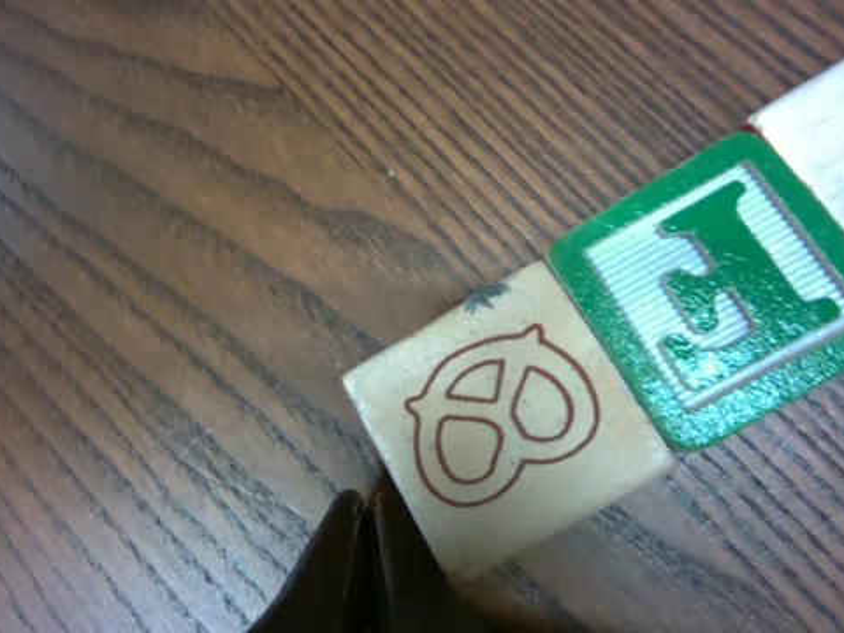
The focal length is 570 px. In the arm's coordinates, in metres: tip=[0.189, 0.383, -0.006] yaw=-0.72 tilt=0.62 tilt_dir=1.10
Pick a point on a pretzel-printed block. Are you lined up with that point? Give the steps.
Pretzel-printed block: pixel (503, 422)
Where the gripper would land if it went straight down: (370, 517)
Offset right in the image ≈ 0.022 m
Offset up in the image ≈ 0.018 m
Image right, in the arm's axes = (cos(yaw), sin(yaw)) = (cos(-0.72), sin(-0.72)) = (0.752, -0.659)
Image up, in the arm's axes = (-sin(yaw), cos(yaw)) = (0.659, 0.752)
Move = offset right × image right + offset up × image up = 0.022 × (0.752, -0.659) + 0.018 × (0.659, 0.752) = (0.028, -0.001) m
New position = tip + move = (0.189, 0.383) + (0.028, -0.001) = (0.217, 0.382) m
Length of the move = √(0.028² + (-0.001)²) = 0.028 m
Lined up (within 0.02 m)? 0.028 ≥ 0.02, so no
